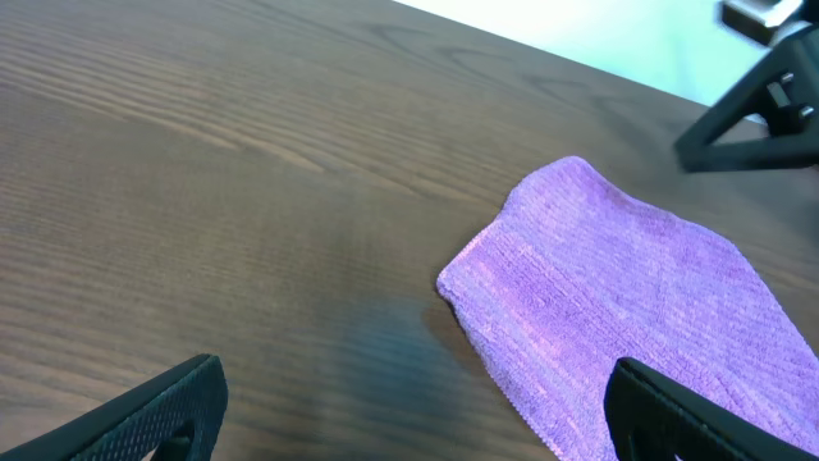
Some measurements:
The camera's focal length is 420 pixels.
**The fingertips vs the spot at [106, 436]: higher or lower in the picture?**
higher

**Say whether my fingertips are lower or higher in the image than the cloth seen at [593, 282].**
lower

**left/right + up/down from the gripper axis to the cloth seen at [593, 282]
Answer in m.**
right by 0.136 meters, down by 0.098 meters

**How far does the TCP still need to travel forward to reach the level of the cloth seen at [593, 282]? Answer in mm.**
191 millimeters

